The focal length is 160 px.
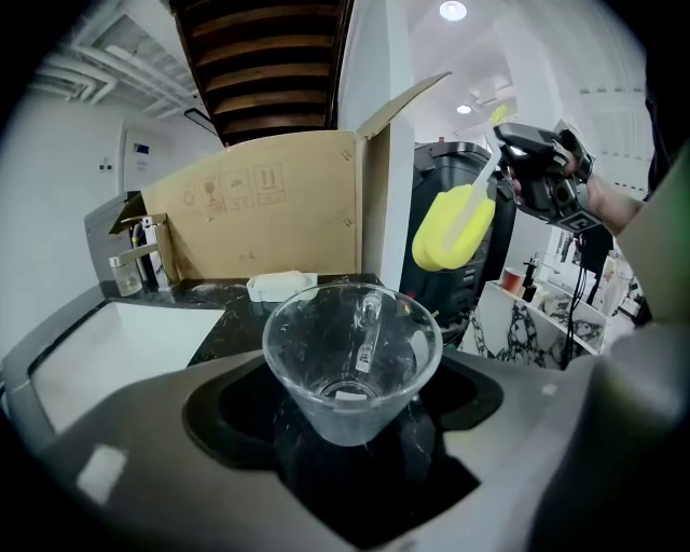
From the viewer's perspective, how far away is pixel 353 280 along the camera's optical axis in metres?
0.347

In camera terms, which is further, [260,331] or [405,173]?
[405,173]

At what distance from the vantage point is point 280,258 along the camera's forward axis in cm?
33.0

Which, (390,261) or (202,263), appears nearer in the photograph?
(202,263)

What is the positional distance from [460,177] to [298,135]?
2.242ft

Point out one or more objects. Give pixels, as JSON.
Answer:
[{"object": "cup", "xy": [353, 355]}]

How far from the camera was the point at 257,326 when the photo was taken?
0.204 metres

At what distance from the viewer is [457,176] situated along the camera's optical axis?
55.1 centimetres

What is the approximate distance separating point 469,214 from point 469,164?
0.735m

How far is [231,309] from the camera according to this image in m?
0.232

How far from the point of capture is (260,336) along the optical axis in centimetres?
18.7

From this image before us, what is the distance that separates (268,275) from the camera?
294 millimetres

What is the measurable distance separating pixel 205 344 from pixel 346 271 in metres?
0.294

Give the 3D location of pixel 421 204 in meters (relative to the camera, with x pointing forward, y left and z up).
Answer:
(0.677, -0.340, 0.314)

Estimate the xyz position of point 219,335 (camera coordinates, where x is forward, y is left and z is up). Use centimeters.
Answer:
(17.9, 17.2, -8.6)

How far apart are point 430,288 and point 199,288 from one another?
2.824 ft

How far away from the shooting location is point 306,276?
1.023 ft

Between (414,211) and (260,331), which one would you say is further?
(414,211)
